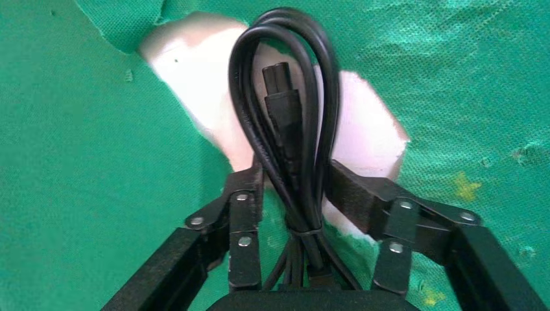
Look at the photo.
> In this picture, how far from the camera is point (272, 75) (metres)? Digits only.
0.151
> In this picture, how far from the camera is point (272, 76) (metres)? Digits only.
0.151
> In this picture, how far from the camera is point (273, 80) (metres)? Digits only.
0.150
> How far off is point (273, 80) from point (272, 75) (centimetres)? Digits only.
0.3
